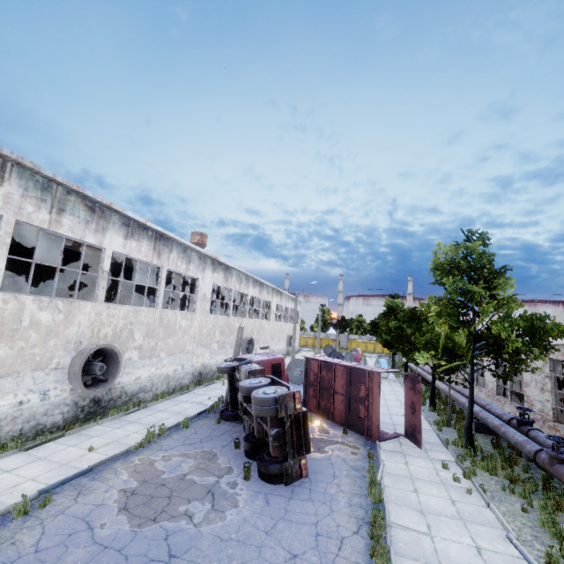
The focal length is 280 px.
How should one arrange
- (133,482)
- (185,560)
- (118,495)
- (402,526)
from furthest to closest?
(133,482)
(118,495)
(402,526)
(185,560)

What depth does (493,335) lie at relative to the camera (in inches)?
463

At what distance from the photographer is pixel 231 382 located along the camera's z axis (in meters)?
14.8

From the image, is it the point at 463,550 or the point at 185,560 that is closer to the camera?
the point at 185,560

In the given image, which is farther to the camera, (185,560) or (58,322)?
(58,322)

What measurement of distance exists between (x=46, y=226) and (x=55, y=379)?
6.11 m

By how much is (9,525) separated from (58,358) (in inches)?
250

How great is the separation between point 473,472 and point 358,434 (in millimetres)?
4761

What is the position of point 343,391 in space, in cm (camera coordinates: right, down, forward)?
(321, 574, 1477)

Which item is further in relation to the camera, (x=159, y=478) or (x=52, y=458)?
(x=52, y=458)

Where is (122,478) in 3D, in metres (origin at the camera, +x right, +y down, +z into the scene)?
(-4.91, 6.02, 8.66)

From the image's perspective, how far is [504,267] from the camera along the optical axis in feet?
41.6

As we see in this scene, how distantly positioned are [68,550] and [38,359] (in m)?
7.42

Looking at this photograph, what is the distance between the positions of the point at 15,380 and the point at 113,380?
12.3 ft

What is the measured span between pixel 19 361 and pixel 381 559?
12.7 m

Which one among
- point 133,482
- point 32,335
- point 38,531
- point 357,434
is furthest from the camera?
point 357,434

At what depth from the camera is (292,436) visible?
923 cm

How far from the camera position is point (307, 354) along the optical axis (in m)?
51.2

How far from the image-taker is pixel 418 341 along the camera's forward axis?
1202 cm

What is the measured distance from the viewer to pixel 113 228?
13898mm

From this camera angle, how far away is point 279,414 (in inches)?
354

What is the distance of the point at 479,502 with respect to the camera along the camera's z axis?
870 centimetres

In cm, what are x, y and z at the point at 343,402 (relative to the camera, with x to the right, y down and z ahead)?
(318, 626, 1466)
